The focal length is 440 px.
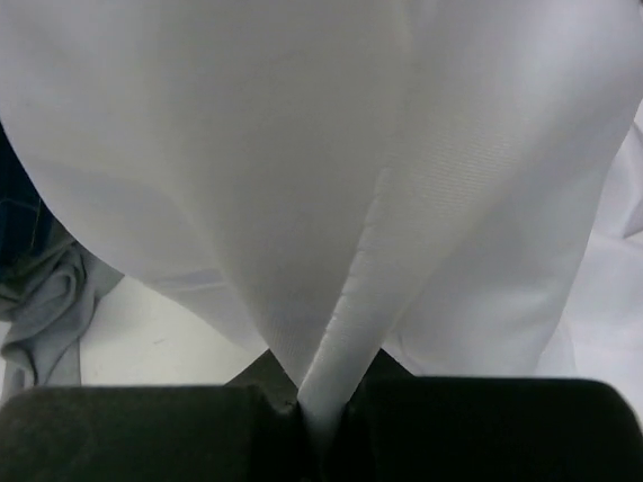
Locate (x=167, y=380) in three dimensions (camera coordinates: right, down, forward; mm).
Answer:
(-116, 105, 334)

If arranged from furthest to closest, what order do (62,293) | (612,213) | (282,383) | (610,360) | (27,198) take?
(62,293), (27,198), (612,213), (610,360), (282,383)

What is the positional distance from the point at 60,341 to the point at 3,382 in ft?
0.17

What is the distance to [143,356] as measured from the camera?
350mm

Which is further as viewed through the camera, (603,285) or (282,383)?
(603,285)

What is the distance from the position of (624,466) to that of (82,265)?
417 mm

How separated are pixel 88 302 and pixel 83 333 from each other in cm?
2.8

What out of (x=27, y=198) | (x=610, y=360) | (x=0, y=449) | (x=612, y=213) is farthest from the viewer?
(x=27, y=198)

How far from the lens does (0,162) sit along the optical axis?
0.973 feet

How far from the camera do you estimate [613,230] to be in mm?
266

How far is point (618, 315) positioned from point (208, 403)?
0.28 metres

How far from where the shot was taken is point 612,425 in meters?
0.03

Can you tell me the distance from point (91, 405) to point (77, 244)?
40.4 centimetres

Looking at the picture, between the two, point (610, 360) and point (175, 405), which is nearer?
point (175, 405)

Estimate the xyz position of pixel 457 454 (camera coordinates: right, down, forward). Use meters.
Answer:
(0.010, 0.015, 0.031)

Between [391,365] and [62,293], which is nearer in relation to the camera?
[391,365]

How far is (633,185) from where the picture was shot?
27.2cm

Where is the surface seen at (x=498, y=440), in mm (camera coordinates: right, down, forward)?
(13, 14, 31)

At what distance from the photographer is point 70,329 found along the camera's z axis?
374mm

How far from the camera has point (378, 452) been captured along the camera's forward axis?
0.114ft

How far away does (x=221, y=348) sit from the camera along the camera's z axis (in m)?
0.33

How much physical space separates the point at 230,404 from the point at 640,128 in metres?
0.33

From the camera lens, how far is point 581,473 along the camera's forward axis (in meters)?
0.03
